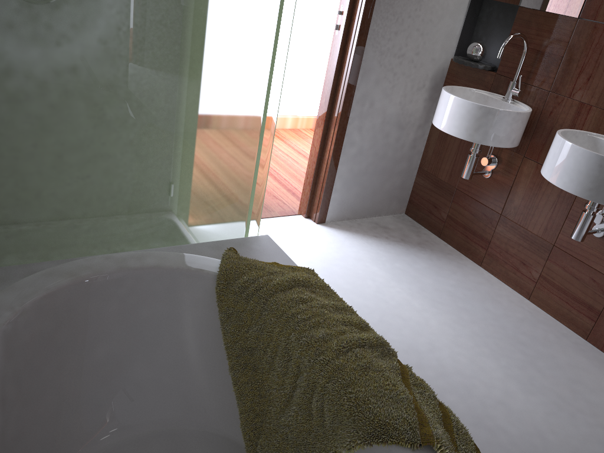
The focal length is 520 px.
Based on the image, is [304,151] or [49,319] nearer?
[49,319]

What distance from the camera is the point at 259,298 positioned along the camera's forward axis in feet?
4.42

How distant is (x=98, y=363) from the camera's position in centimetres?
138

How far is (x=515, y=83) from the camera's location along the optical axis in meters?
2.47

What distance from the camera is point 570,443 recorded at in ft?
5.83

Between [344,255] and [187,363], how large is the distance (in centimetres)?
132

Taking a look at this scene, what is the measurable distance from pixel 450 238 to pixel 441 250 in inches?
4.5

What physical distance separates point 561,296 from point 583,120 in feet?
2.66

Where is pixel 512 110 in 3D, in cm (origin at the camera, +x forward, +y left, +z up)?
(247, -100, 55)

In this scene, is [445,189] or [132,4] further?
[445,189]

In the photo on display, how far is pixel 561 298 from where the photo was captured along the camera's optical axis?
2.44 metres

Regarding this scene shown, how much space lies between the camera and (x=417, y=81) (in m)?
2.80

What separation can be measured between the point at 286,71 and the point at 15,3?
320 centimetres

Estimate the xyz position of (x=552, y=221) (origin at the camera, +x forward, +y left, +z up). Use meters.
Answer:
(2.44, -1.17, 0.02)

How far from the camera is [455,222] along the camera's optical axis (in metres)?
2.94

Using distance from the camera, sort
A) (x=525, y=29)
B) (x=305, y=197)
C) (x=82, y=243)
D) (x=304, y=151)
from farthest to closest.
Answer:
(x=304, y=151) → (x=305, y=197) → (x=525, y=29) → (x=82, y=243)

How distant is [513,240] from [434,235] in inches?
20.8

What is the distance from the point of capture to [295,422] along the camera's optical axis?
122cm

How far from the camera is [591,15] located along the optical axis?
2.20 meters

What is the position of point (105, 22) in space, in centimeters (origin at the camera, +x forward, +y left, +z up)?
(121, 45, 47)

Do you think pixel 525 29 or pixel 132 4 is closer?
pixel 132 4

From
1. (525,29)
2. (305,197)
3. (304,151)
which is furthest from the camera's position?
(304,151)

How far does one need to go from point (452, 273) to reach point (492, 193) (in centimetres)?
47
